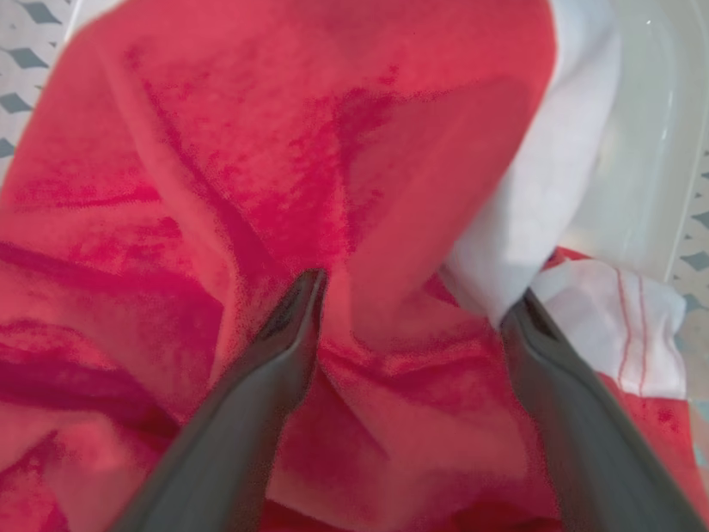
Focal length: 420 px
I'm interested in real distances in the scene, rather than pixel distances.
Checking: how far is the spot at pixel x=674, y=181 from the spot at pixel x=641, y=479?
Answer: Roughly 11 cm.
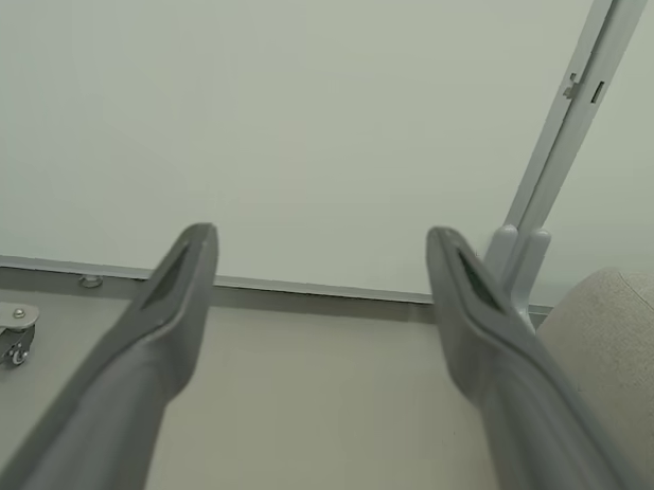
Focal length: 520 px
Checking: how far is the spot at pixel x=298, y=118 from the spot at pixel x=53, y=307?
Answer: Roughly 50 cm.
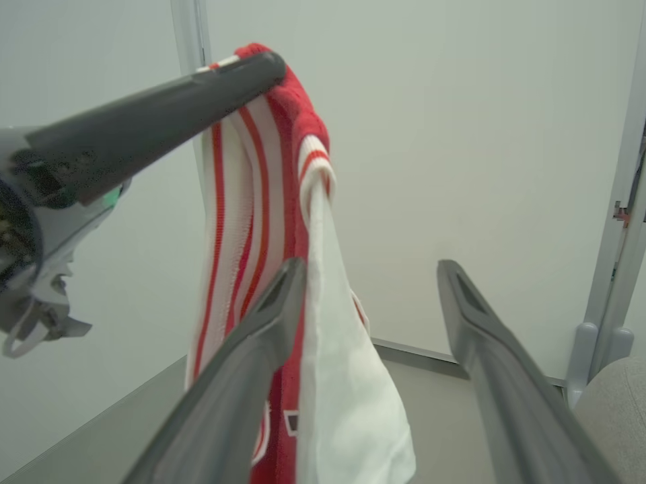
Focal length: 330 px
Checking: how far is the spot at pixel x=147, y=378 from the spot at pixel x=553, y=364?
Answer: Roughly 96 cm.
